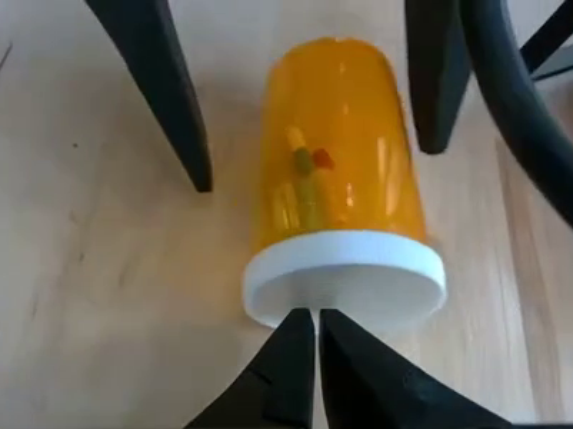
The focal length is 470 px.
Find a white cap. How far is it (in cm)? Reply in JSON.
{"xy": [360, 272], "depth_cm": 8.9}
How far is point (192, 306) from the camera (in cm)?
11.9
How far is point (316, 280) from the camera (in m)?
0.092
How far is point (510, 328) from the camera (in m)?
0.143
